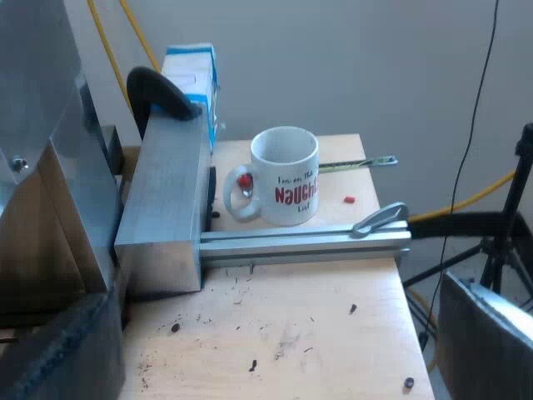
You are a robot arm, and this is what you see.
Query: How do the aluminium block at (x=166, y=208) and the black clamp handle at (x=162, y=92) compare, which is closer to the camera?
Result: the aluminium block
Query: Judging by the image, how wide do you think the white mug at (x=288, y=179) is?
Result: 4.2in
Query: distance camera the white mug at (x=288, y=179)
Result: 23.5in
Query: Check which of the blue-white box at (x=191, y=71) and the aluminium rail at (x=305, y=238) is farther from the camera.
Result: the blue-white box
